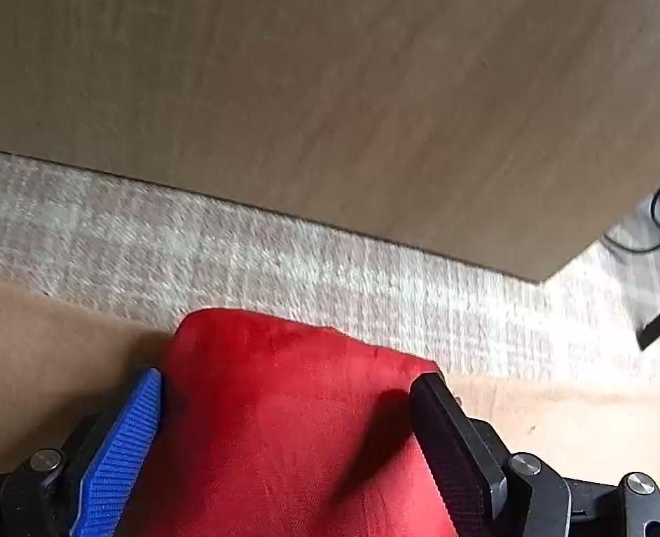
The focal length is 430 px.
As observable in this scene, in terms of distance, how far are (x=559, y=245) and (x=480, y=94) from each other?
9.2 cm

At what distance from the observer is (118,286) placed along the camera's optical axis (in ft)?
0.452

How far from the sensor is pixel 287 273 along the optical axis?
0.533 feet

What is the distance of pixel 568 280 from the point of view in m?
0.224

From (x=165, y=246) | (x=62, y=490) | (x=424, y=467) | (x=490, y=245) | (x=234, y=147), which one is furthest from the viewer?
(x=490, y=245)

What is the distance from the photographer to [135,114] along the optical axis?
0.112 meters

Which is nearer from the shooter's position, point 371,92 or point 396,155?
point 371,92

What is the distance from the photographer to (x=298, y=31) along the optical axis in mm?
93

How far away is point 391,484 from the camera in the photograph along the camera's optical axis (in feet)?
0.324

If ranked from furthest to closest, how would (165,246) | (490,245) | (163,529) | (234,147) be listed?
(490,245) → (165,246) → (234,147) → (163,529)

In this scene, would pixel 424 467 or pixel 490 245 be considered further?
pixel 490 245

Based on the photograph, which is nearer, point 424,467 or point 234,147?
point 424,467

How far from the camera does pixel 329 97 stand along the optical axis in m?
0.111

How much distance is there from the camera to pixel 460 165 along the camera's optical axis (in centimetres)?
13.2

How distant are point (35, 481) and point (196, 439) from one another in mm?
43

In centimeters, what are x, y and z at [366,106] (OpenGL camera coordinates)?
(1.1, 4.5, -11.4)

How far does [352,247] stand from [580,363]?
0.481 feet

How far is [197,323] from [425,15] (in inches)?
3.99

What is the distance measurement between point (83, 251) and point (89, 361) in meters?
0.040

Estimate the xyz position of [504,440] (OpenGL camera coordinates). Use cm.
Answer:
(7.9, -7.6, -17.1)

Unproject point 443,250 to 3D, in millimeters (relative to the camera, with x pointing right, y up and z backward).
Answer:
(47, 7, -175)

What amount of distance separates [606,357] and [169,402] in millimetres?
237

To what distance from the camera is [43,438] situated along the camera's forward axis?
0.109 meters
